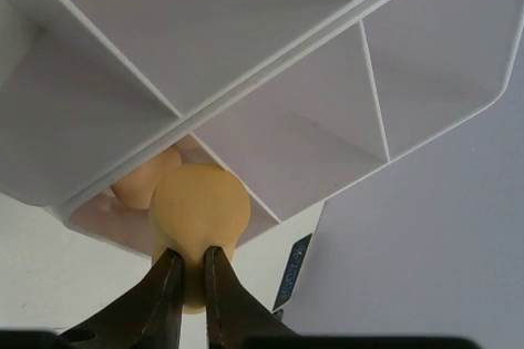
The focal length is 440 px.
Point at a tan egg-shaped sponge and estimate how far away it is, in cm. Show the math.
Location: (198, 212)
Edge pixels: (149, 215), (232, 253)
Size in the image = √((232 - 149)² + (253 - 215)²) = 91 px
True size ≈ 2.8 cm
Distance = focal length · true size / size in the image = 440 · 2.8 / 91 = 13.5 cm
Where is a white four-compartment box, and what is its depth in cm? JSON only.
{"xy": [33, 60], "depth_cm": 16.6}
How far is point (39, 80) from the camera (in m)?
0.160
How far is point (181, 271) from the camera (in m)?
0.132
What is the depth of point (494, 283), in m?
0.351
